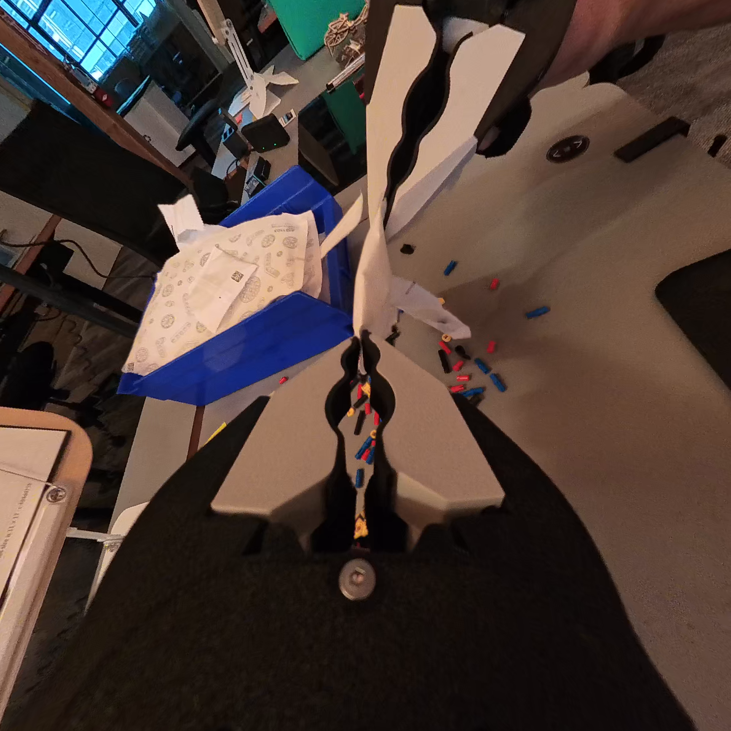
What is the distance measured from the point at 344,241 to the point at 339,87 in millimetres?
563

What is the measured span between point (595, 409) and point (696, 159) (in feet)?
0.709

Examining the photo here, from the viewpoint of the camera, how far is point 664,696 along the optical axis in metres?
0.042

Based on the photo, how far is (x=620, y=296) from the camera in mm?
226

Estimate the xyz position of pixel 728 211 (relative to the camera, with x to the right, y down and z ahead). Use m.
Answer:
(0.252, -0.106, 0.212)

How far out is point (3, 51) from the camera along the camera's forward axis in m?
3.682

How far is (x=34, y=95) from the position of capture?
12.684 feet

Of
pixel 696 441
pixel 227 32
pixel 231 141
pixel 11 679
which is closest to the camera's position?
pixel 696 441

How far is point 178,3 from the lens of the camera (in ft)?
15.872

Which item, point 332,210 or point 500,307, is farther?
point 332,210

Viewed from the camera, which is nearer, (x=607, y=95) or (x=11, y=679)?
(x=11, y=679)

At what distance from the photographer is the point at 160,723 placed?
3.7 centimetres

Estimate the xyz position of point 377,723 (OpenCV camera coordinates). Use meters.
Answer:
(0.001, 0.043, 0.037)

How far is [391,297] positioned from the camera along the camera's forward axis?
0.189 m

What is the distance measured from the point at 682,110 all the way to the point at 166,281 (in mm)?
1573

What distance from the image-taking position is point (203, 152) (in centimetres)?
119.5

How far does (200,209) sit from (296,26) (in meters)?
0.690

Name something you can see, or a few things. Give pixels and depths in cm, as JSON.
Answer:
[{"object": "white paper parts bag", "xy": [372, 276], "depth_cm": 15.2}, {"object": "table", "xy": [573, 455], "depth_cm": 20.3}]
